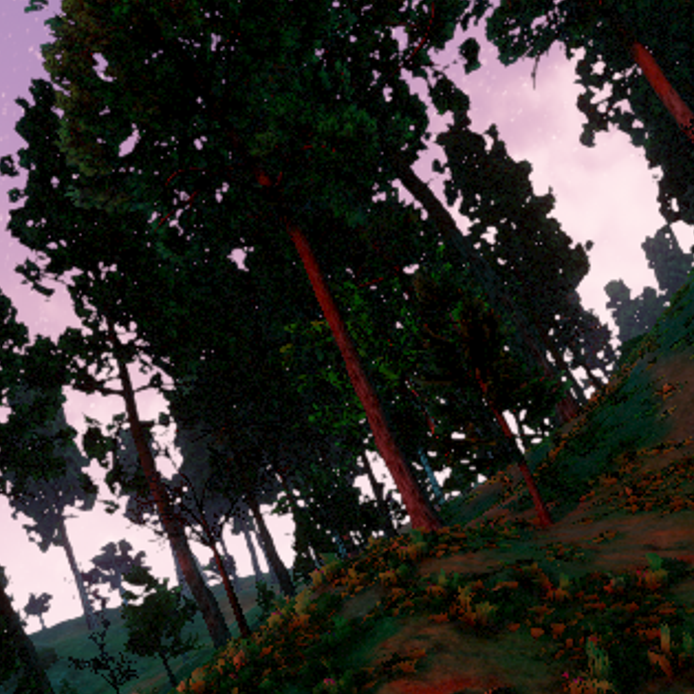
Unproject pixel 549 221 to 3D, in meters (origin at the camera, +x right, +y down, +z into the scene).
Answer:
(15.29, -8.97, 53.38)

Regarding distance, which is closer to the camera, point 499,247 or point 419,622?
point 419,622

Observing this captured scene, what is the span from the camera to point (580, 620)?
8020 mm

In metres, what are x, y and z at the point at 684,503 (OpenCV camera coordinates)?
(6.34, 2.95, 12.46)

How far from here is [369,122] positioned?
728 inches

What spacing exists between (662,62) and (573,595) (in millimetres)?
66256

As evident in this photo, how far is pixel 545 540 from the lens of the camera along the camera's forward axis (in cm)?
1226

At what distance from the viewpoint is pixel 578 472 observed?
57.7 feet

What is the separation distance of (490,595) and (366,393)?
1040 centimetres

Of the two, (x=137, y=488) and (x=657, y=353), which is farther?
(x=137, y=488)

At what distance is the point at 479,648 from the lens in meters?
7.64

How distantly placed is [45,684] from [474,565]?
31167mm

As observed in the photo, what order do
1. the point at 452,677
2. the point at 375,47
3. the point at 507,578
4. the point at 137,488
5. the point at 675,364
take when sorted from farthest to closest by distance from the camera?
the point at 137,488, the point at 375,47, the point at 675,364, the point at 507,578, the point at 452,677

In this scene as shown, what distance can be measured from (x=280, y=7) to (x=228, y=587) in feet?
48.2

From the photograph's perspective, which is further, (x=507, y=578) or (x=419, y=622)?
(x=507, y=578)

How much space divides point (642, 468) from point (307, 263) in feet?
33.5

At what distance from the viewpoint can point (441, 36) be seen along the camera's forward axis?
3524 cm

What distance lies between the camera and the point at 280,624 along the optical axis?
1307 cm

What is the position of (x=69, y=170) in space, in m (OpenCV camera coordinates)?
(-14.28, -8.77, 39.90)

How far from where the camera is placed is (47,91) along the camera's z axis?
126 ft

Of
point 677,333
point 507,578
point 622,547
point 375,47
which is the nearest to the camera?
point 507,578

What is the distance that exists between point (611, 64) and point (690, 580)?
6051 centimetres

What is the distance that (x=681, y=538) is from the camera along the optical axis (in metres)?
10.8
